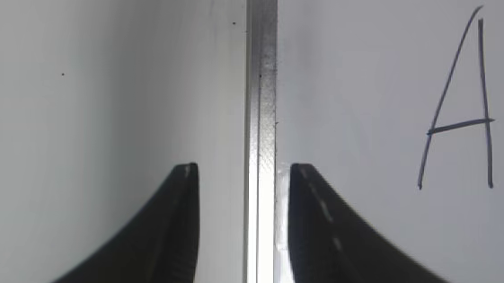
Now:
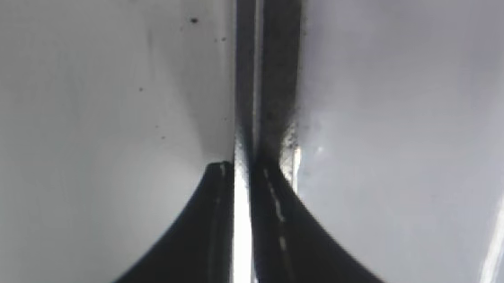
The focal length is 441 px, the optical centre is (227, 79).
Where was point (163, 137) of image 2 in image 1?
[218, 75]
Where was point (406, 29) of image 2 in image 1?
[317, 26]
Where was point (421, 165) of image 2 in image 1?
[332, 89]
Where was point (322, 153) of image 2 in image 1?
[287, 81]
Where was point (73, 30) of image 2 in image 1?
[186, 27]
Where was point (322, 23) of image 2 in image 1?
[284, 23]
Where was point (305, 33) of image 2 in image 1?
[278, 27]
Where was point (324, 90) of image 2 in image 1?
[287, 52]
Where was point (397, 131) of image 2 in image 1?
[319, 71]
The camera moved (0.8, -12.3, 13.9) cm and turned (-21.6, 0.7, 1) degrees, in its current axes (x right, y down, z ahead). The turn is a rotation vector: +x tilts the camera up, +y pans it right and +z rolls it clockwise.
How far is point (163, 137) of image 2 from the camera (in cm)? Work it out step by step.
In image 1: (218, 75)
Lens distortion: small
Corrected for the turn = (218, 75) rotated by (21.6, -0.7, -1) degrees = (210, -100)
Parallax in y = -100 - 137 = -237 px
Pixels from centre = -100 - 79 = -179 px
Depth = (focal length × move down - pixels from centre × move ahead) / parallax = (441 × (-12.3) - (-179) × 13.9) / (-237) = (-5424.3 - (-2488.1)) / (-237) = -2936.2 / (-237) = 12.4 cm
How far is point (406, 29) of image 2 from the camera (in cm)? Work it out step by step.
In image 1: (317, 26)
Lens distortion: small
Corrected for the turn = (317, 26) rotated by (21.6, -0.7, -1) degrees = (320, -161)
Parallax in y = -161 - 29 = -190 px
Pixels from centre = -161 - 79 = -240 px
Depth = (focal length × move down - pixels from centre × move ahead) / parallax = (441 × (-12.3) - (-240) × 13.9) / (-190) = (-5424.3 - (-3336)) / (-190) = -2088.3 / (-190) = 11.0 cm
